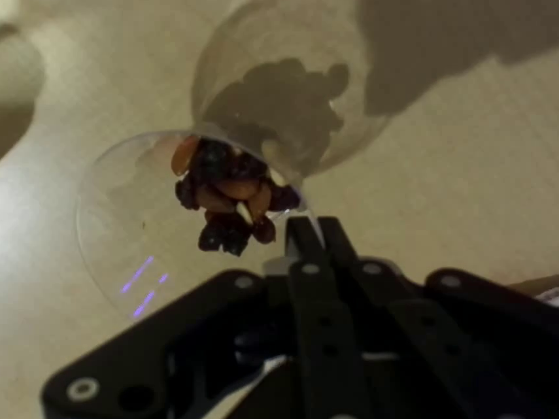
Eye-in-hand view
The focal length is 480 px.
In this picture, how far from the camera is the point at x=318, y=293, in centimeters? 11.7 cm
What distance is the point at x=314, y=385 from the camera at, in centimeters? 7.8 cm
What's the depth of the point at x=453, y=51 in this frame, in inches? 9.3 in
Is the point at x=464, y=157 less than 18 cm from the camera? no
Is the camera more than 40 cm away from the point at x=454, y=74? no
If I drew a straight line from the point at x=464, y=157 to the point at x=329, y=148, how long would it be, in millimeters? 72 mm
